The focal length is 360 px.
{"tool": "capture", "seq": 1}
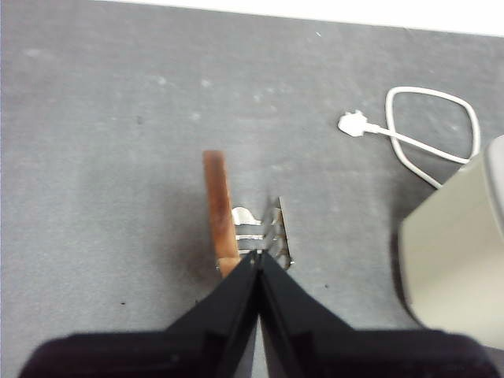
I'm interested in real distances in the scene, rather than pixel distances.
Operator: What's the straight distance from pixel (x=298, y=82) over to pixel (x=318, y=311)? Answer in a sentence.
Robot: Measured in 3D, the distance from pixel (x=298, y=82) to pixel (x=318, y=311) is 554mm.
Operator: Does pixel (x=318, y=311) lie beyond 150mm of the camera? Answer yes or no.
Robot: No
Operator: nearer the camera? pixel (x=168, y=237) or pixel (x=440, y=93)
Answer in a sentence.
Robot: The nearer to the camera, of pixel (x=168, y=237) and pixel (x=440, y=93), is pixel (x=168, y=237).
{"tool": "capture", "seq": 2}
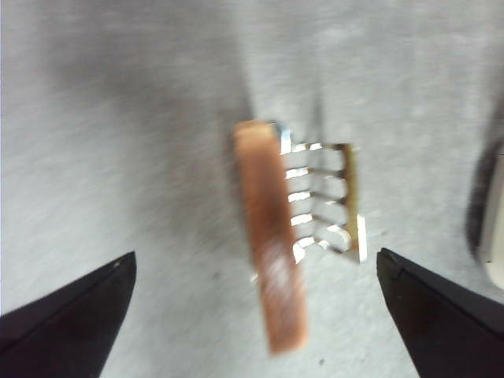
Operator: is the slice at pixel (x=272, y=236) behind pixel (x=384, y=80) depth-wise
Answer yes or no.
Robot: No
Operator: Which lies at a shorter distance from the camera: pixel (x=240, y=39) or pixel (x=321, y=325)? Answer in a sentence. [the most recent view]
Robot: Out of pixel (x=240, y=39) and pixel (x=321, y=325), closest to the camera is pixel (x=240, y=39).
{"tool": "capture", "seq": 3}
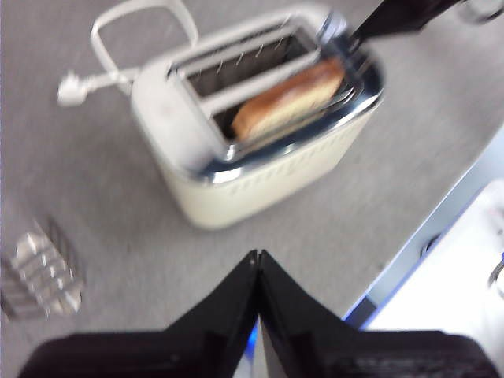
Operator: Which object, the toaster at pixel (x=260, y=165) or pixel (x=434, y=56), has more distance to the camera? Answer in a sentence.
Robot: Looking at the toaster at pixel (x=260, y=165) and pixel (x=434, y=56), the one further back is pixel (x=434, y=56).
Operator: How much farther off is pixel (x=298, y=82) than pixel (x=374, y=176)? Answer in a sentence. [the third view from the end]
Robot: The depth gap between pixel (x=374, y=176) and the farther pixel (x=298, y=82) is 82mm.
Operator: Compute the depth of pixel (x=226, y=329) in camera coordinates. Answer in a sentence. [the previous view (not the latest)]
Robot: The range from the camera to pixel (x=226, y=329) is 289mm.
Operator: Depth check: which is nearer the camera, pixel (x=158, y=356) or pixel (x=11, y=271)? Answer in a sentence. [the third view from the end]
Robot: Between pixel (x=158, y=356) and pixel (x=11, y=271), the one that comes first in depth is pixel (x=158, y=356).
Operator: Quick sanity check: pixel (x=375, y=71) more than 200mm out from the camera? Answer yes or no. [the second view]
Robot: Yes
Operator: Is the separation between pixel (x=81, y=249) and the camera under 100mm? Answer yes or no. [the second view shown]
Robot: No
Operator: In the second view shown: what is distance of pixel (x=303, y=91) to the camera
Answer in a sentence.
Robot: The z-distance from the camera to pixel (x=303, y=91) is 279mm.
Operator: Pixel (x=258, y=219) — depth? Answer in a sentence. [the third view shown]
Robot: Pixel (x=258, y=219) sits 496mm from the camera.
